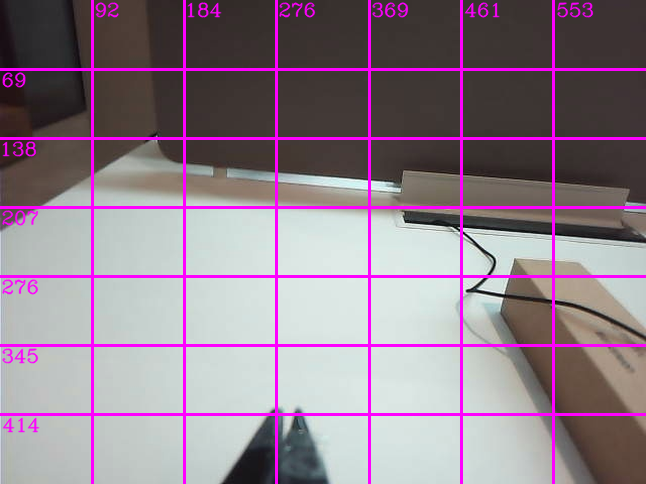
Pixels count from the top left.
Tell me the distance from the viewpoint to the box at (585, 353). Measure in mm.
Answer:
~328 millimetres
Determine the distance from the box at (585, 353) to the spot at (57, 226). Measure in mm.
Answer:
~603 millimetres
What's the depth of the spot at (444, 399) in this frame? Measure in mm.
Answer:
~364 millimetres
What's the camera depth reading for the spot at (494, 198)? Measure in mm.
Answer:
~777 millimetres
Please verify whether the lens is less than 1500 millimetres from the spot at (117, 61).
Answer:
No
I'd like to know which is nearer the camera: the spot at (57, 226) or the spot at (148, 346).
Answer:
The spot at (148, 346)
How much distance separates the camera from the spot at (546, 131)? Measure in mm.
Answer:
~756 millimetres
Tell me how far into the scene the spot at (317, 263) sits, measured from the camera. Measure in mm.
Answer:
~553 millimetres
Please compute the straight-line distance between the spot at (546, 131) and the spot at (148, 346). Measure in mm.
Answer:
~681 millimetres
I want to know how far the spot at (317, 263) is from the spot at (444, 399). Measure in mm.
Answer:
~239 millimetres
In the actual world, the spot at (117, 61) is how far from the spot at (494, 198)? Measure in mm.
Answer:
~1918 millimetres
